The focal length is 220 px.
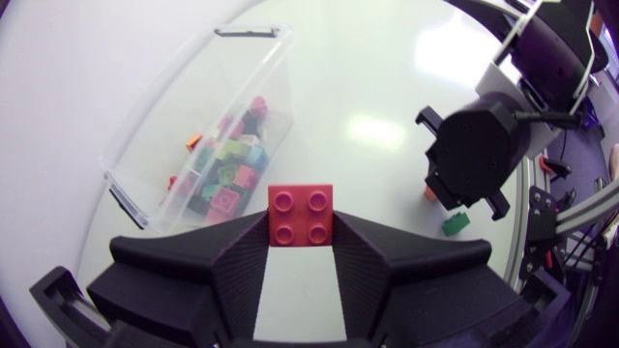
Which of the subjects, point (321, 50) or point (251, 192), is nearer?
point (251, 192)

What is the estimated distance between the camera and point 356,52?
1.493 feet

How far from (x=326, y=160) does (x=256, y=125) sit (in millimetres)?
132

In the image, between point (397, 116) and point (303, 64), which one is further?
point (303, 64)

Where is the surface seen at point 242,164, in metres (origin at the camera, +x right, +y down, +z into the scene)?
(-0.074, 0.009, 0.272)

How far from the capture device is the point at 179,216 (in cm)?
16.6

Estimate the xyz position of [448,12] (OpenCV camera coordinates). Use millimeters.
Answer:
(528, -520, 518)

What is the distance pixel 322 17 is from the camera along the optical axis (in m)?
0.554

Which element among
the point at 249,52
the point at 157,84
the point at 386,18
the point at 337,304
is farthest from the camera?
the point at 386,18

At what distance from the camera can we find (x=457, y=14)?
507 millimetres

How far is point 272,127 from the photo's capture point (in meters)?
0.314

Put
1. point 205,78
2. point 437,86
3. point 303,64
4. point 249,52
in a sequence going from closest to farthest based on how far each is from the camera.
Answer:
point 249,52 < point 205,78 < point 437,86 < point 303,64

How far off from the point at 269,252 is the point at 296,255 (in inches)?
1.58

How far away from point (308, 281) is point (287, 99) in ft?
0.889

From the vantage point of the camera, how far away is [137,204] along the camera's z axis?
0.184m

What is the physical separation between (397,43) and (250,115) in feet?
1.435

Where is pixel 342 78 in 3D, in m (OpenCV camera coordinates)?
(0.086, -0.161, 0.421)

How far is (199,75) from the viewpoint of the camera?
328 mm

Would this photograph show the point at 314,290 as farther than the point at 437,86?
No

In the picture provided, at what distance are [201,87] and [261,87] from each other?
0.558 feet

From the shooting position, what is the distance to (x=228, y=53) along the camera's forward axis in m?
0.327

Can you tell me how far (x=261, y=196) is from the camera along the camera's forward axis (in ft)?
1.105

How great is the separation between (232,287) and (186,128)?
0.348m
